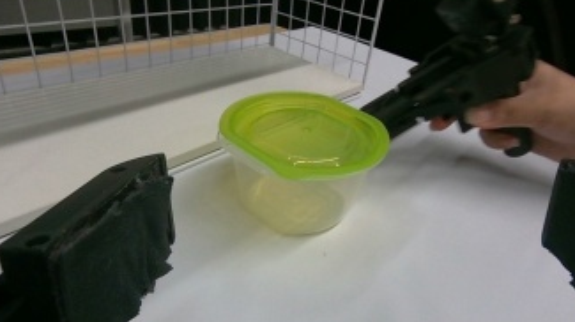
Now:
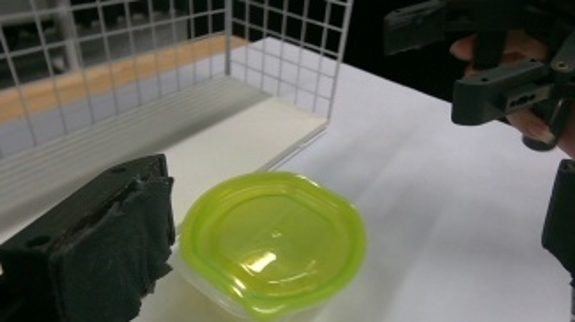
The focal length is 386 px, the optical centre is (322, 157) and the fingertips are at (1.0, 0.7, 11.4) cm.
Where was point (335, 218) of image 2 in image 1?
[360, 129]
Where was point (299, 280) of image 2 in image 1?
[325, 163]
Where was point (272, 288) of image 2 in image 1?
[300, 164]
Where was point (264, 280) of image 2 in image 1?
[293, 159]
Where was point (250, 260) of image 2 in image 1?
[282, 146]
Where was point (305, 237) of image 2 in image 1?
[332, 139]
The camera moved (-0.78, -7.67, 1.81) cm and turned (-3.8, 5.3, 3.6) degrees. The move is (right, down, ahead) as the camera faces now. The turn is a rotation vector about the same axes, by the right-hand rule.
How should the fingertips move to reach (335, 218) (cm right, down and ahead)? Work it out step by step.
In image 1: (360, 129)
Lens distortion: small
With the camera's turn undone = (360, 129) rotated by (3.8, -5.3, -3.6) degrees = (322, 102)
Shift in y = 102 − 218 = -116 px
Pixels from centre = 102 − 157 = -55 px
Depth = (focal length × move down − pixels from centre × move ahead) / shift = (386 × (-7.67) − (-55) × 1.81) / (-116) = (-2960.62 − (-99.55)) / (-116) = -2861.07 / (-116) = 24.7 cm
Right of the camera = (x − centre x) × depth / focal length = (335 − 322) × 24.7 / 386 = 0.8 cm
Down from the camera = (y − centre y) × depth / focal length = (218 − 157) × 24.7 / 386 = 3.9 cm
From the fingertips = (right, down, depth) − fingertips = (0.8, 3.9, 24.7) − (1.0, 0.7, 11.4) = (-0.2, 3.2, 13.3) cm
Between the fingers? no
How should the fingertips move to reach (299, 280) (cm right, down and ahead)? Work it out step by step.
In image 1: (325, 163)
Lens distortion: small
With the camera's turn undone = (325, 163) rotated by (3.8, -5.3, -3.6) degrees = (289, 138)
Shift in y = 138 − 280 = -142 px
Pixels from centre = 138 − 157 = -19 px
Depth = (focal length × move down − pixels from centre × move ahead) / shift = (386 × (-7.67) − (-19) × 1.81) / (-142) = (-2960.62 − (-34.39)) / (-142) = -2926.23 / (-142) = 20.6 cm
Right of the camera = (x − centre x) × depth / focal length = (299 − 322) × 20.6 / 386 = -1.2 cm
Down from the camera = (y − centre y) × depth / focal length = (280 − 157) × 20.6 / 386 = 6.6 cm
From the fingertips = (right, down, depth) − fingertips = (-1.2, 6.6, 20.6) − (1.0, 0.7, 11.4) = (-2.2, 5.9, 9.2) cm
Between the fingers? no
